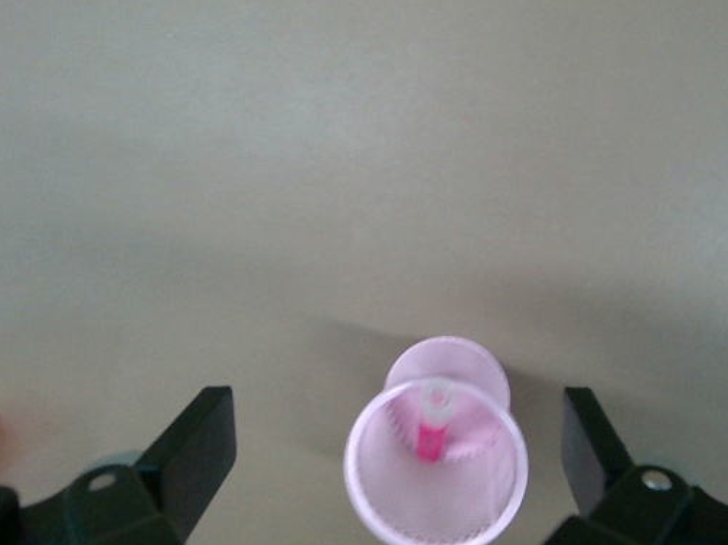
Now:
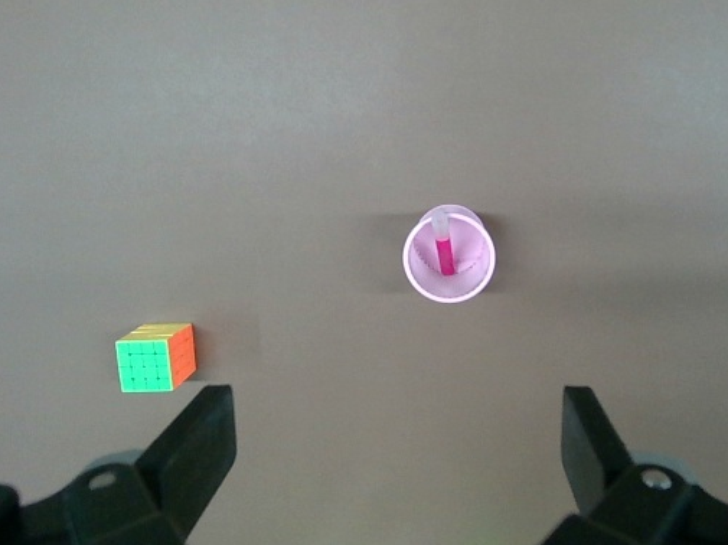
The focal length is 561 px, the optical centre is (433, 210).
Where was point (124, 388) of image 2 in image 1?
out of view
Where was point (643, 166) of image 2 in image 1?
out of view
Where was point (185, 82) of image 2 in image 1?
[100, 25]
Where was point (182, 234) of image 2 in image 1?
[23, 260]
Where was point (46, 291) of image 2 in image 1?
out of view
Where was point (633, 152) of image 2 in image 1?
out of view
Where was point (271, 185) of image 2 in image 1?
[184, 223]
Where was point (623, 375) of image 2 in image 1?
out of view
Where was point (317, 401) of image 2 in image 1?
out of view
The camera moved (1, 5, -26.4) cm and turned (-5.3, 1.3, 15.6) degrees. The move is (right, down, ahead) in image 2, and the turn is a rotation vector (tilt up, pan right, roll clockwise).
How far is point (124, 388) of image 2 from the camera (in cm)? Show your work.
Same point in image 1: out of view, so can't triangulate
Depth by eye ≈ 62.8 cm
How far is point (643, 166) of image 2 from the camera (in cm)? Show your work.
Same point in image 1: out of view, so can't triangulate
Depth by eye ≈ 62.4 cm
